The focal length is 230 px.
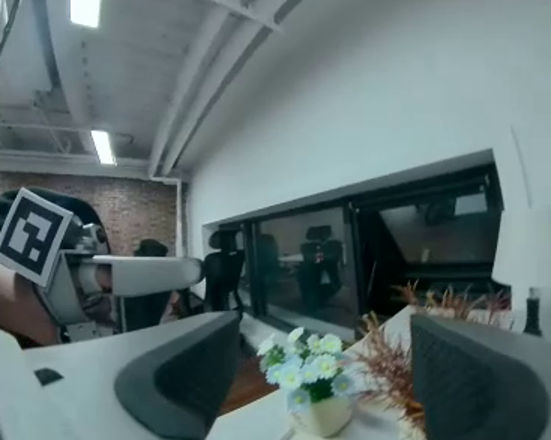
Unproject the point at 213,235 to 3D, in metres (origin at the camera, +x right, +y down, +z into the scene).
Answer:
(-0.510, 0.125, 1.882)

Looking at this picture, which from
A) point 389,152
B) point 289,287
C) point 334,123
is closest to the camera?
point 389,152

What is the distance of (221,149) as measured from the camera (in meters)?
2.70

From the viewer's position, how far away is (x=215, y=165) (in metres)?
2.88

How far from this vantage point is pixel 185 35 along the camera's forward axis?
1.38 metres

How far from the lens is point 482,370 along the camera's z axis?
40mm

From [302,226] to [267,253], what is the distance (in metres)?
0.68

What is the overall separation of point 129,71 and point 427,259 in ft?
9.18

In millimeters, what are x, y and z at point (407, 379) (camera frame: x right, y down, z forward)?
(130, 172, 185)

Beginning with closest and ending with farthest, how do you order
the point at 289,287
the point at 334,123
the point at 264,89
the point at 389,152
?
the point at 389,152
the point at 334,123
the point at 264,89
the point at 289,287

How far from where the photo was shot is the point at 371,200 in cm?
128.2

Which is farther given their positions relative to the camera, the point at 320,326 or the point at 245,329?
the point at 245,329

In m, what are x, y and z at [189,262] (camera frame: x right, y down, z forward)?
(-0.073, 0.036, 0.191)

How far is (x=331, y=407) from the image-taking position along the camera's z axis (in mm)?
310

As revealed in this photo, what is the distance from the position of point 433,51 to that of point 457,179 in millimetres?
610

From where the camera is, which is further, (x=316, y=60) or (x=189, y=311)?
(x=189, y=311)

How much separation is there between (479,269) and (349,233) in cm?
82.8

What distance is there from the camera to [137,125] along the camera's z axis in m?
2.58

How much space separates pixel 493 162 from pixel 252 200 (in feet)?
5.75

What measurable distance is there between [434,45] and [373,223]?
111.8 cm

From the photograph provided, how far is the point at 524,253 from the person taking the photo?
306 millimetres

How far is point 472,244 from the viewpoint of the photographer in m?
0.94

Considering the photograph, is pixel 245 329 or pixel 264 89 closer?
pixel 264 89
